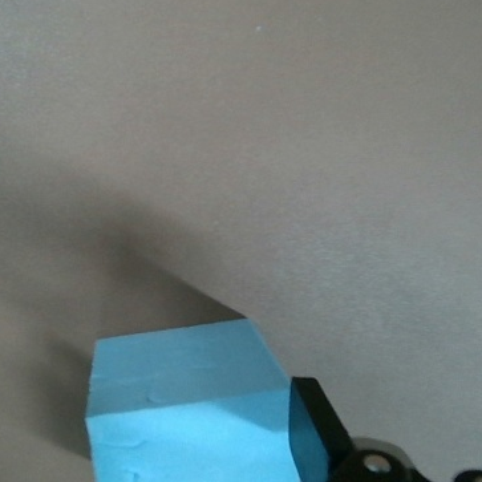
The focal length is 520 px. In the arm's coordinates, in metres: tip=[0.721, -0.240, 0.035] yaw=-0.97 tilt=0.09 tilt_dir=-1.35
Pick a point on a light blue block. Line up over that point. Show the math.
Light blue block: pixel (187, 408)
Where the gripper would land: (137, 405)
Offset right in the image ~ 0.014 m
Offset up in the image ~ 0.008 m
Image right, in the arm's axes = (cos(yaw), sin(yaw)) = (cos(-0.97), sin(-0.97)) = (0.565, -0.825)
Image up, in the arm's axes = (-sin(yaw), cos(yaw)) = (0.825, 0.565)
Move = offset right * image right + offset up * image up = 0.014 * (0.565, -0.825) + 0.008 * (0.825, 0.565) = (0.015, -0.007) m
Goal = tip + move = (0.721, -0.240) + (0.015, -0.007) = (0.736, -0.247) m
Distance to move = sqrt(0.015**2 + (-0.007)**2) = 0.017 m
Lined up before moving (within 0.02 m)? 0.017 < 0.02, so yes
